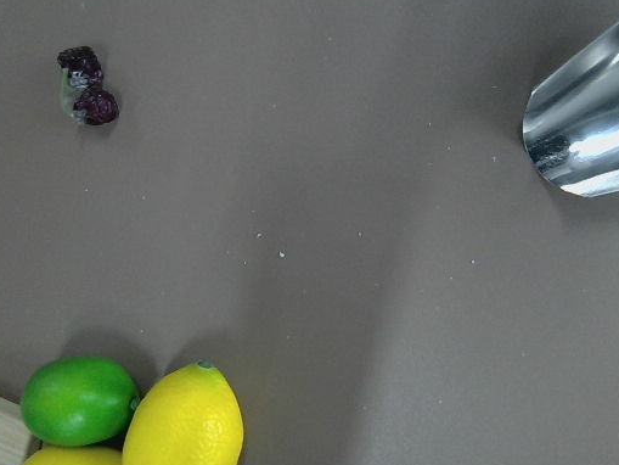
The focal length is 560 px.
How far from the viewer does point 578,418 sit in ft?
1.055

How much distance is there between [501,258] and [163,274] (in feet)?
0.701

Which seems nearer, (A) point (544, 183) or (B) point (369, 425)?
(A) point (544, 183)

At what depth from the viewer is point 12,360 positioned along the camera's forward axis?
15.64 inches

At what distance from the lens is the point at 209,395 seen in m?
0.326

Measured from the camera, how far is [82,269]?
1.264ft

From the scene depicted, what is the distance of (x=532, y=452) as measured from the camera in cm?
32.7

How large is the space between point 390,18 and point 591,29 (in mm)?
117

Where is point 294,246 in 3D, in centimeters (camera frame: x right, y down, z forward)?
(-0.9, 0.9, 35.4)

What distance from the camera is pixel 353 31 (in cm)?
34.4

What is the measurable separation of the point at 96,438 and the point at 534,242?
0.284 m

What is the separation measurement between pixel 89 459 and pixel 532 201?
30.3cm

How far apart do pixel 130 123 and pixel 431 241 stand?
21.0 centimetres

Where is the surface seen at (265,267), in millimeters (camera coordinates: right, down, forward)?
(-28, 22, 359)

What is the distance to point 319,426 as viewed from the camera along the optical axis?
353mm

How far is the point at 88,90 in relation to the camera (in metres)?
0.367

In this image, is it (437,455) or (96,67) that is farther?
(96,67)

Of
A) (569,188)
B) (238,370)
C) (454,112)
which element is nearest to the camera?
(569,188)

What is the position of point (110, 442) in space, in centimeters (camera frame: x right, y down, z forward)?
(-12.5, 13.2, 36.3)

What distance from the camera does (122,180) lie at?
1.240 feet

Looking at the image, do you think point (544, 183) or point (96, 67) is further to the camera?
point (96, 67)

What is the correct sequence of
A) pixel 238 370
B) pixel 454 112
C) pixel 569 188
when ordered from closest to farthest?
pixel 569 188, pixel 454 112, pixel 238 370

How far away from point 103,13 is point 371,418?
315mm
